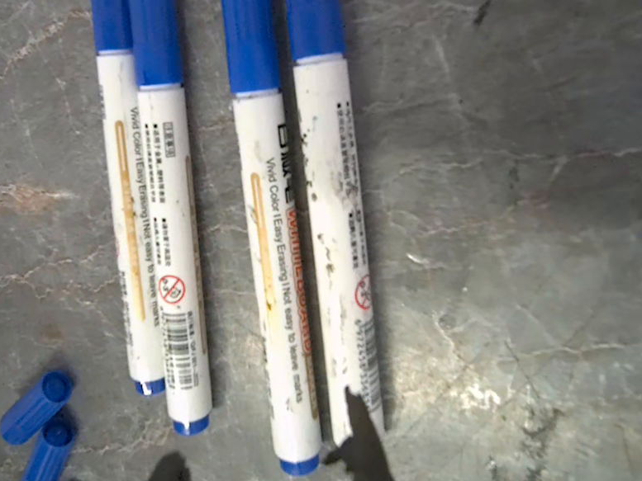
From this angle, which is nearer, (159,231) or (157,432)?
(159,231)

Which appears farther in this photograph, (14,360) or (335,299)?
(14,360)

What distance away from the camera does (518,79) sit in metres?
0.129

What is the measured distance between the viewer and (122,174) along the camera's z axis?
0.528 feet

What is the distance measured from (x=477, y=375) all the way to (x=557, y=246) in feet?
0.127

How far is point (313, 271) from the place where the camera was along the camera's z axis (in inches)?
6.33

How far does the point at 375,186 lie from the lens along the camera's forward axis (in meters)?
0.149

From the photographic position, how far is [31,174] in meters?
0.193

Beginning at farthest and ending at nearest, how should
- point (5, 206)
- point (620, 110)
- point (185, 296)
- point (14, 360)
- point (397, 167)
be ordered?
1. point (14, 360)
2. point (5, 206)
3. point (185, 296)
4. point (397, 167)
5. point (620, 110)

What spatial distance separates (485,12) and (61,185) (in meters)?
0.147

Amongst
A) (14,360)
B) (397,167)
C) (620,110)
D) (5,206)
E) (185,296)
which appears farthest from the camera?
(14,360)

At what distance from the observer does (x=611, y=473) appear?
0.149 meters

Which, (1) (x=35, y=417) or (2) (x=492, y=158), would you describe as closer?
(2) (x=492, y=158)

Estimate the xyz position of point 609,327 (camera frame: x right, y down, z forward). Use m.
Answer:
(0.066, 0.018, 0.139)

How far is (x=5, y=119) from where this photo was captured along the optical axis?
19.0cm

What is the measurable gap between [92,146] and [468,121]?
12.0 centimetres

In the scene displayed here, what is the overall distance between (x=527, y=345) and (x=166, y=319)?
100mm

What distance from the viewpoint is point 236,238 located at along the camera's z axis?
0.555 feet

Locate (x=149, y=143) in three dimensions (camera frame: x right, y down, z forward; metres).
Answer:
(-0.049, -0.027, 0.154)

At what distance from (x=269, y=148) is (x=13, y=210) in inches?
4.67

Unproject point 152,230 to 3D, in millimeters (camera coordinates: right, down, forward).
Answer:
(-51, -3, 163)

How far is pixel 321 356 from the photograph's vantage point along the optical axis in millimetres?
168

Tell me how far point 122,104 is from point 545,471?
0.480ft
